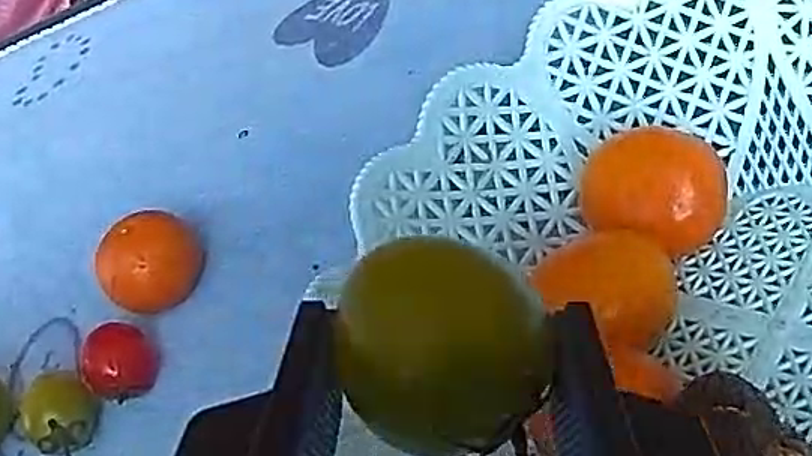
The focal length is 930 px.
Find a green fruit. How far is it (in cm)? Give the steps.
Location: (443, 347)
Edges: (335, 347), (551, 347)
Size in pixels = 551 − 335 = 216 px
True size ≈ 2.6 cm
Depth = focal length × true size / size in pixels = 930 × 2.6 / 216 = 11.2 cm
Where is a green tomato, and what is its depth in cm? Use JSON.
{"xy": [59, 407], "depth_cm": 28.0}
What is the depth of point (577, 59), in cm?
28.4
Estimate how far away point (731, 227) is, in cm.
25.5
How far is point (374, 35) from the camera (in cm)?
42.1
